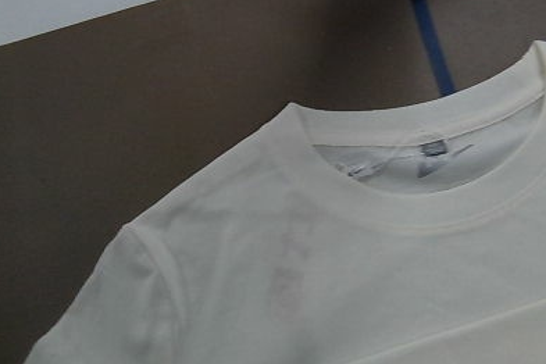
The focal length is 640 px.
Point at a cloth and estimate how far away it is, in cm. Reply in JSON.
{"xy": [348, 236], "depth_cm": 39.6}
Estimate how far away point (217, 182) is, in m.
0.42
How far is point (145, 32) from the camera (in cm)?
46.8
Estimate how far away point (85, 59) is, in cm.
46.8
